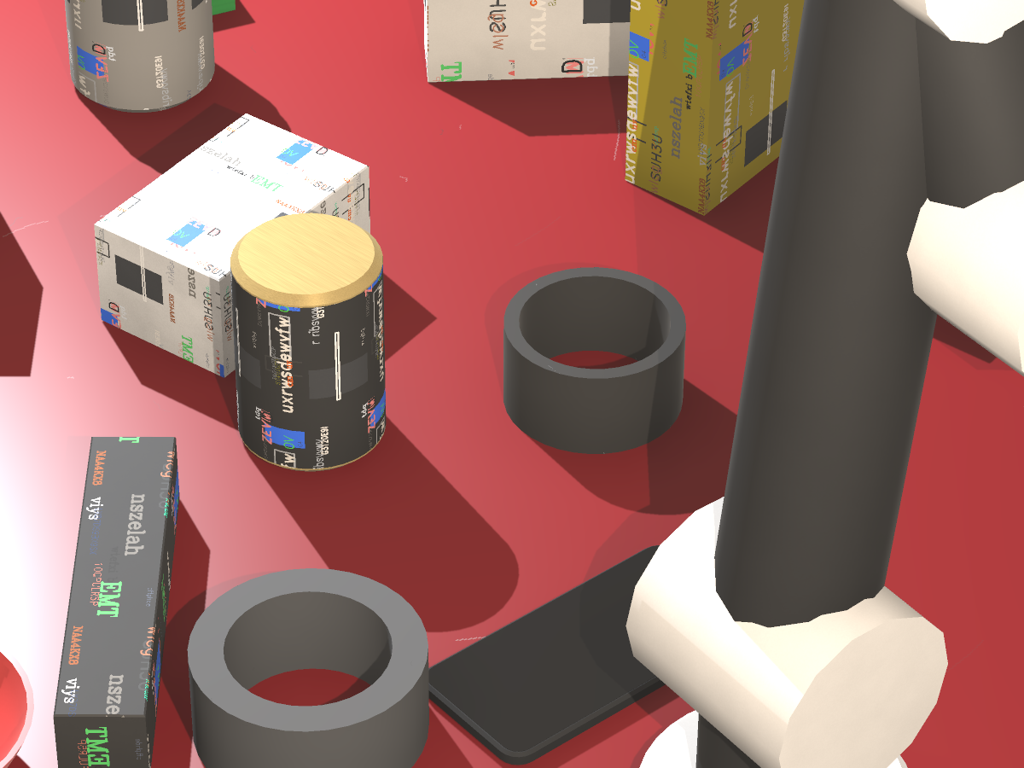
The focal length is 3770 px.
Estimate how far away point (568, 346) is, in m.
1.940
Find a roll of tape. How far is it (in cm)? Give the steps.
Pixel: (594, 394)
Edges: (503, 360), (683, 360)
Span in the image = 683 − 503 = 180 px
Real span ≈ 9.0 cm
Distance = focal length × real span ÷ span in the image = 3770 × 9.0 ÷ 180 = 188.5 cm
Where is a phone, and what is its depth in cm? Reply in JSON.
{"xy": [549, 669], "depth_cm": 174.5}
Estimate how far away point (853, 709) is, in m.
1.560
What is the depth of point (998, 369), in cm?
193.4
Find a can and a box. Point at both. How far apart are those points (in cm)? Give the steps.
Can: pixel (309, 341), depth ≈ 181.2 cm
Box: pixel (118, 605), depth ≈ 173.0 cm
Offset in the image plane ≈ 14.8 cm
Depth offset = 181.2 − 173.0 = 8.2 cm
Distance = √(offset in the image plane² + depth offset²) = √(14.8² + 8.2²) = 16.9 cm
